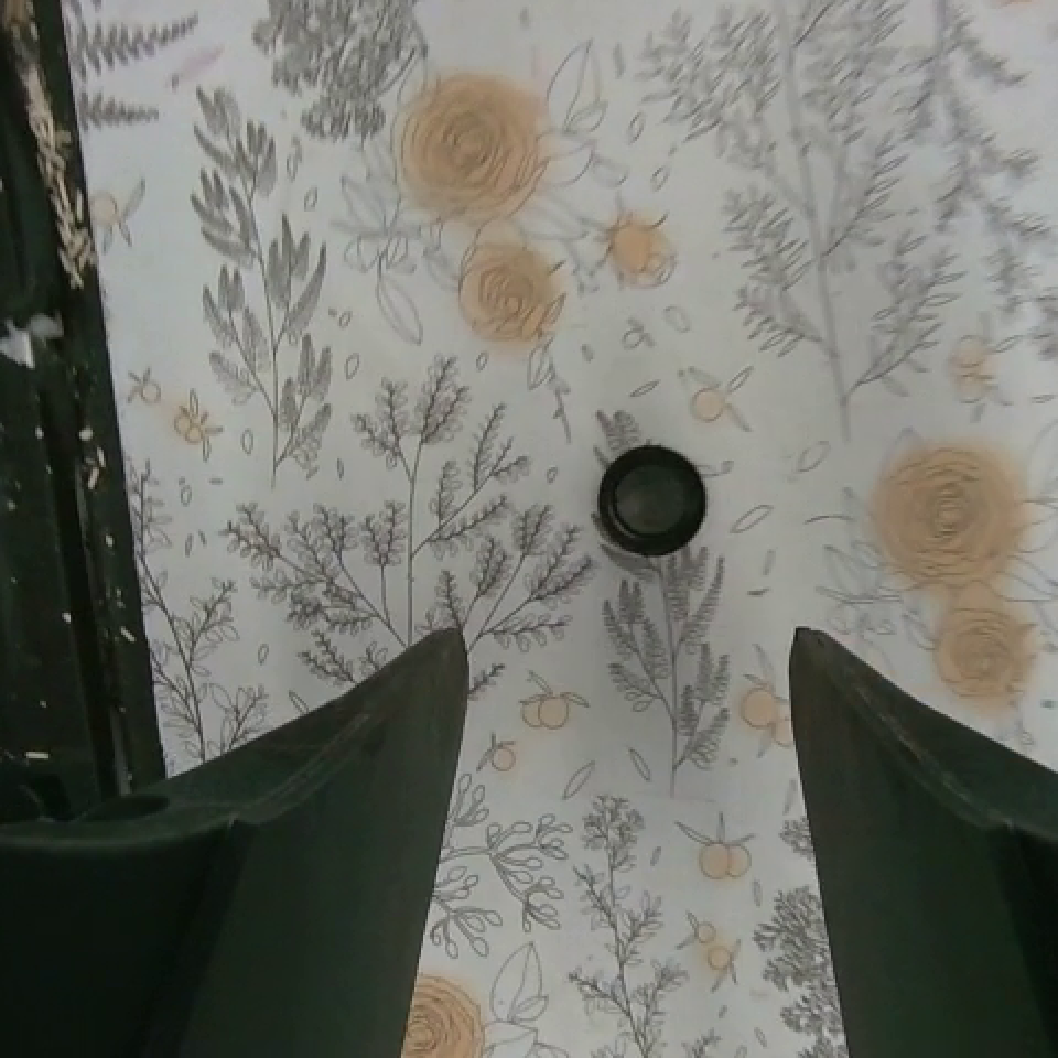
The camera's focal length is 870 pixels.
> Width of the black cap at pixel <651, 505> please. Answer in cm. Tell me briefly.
Close to 3.0 cm.
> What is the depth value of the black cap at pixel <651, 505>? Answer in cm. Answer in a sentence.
The camera is 24.3 cm from the black cap at pixel <651, 505>.
